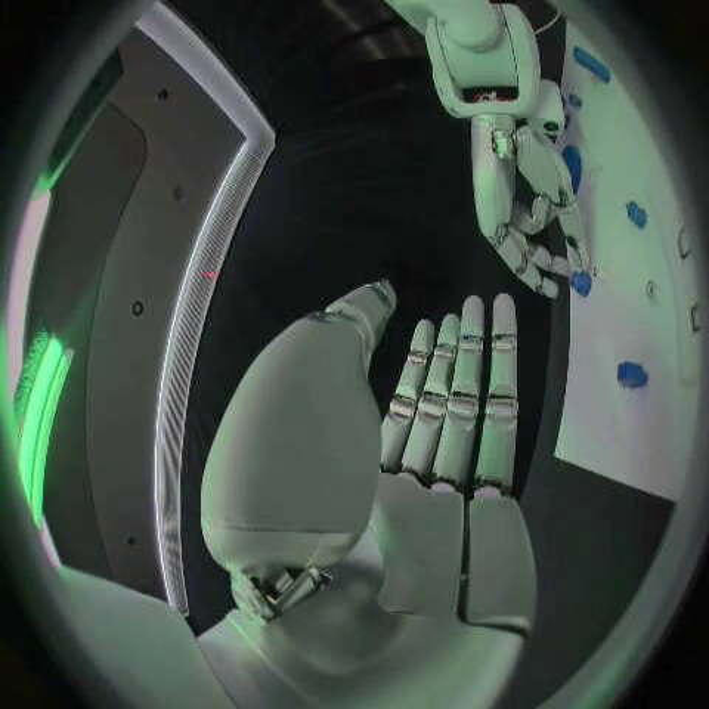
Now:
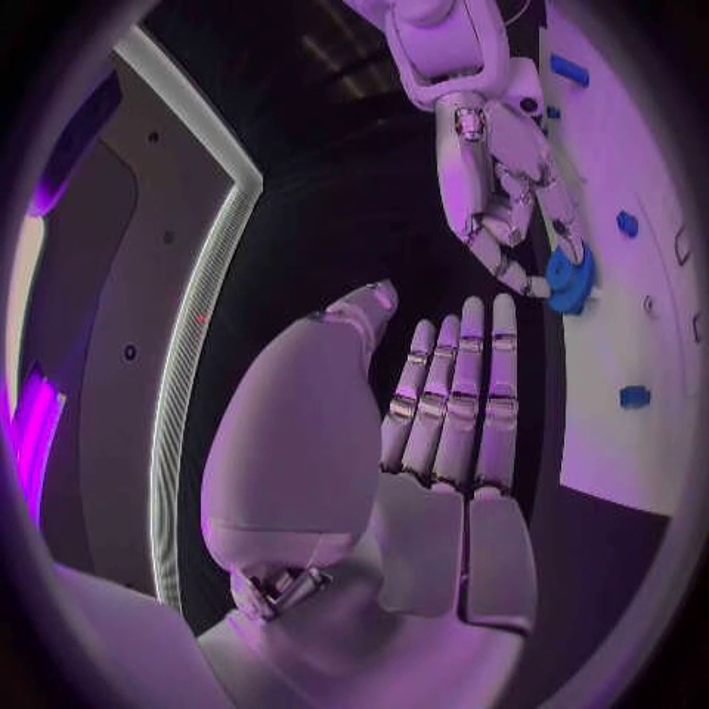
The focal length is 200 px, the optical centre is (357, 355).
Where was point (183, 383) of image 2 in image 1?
[191, 337]
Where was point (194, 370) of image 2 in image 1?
[201, 324]
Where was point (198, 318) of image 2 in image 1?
[207, 272]
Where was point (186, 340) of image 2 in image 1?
[195, 295]
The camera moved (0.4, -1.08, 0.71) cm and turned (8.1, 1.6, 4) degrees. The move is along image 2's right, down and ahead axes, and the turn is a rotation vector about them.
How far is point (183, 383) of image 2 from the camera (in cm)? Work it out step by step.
Match in image 1: (191, 337)
Lens distortion: too large to triangulate
Estimated depth ≈ 75.9 cm
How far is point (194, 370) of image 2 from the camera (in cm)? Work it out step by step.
Match in image 1: (201, 324)
Lens distortion: too large to triangulate
Estimated depth ≈ 79.8 cm
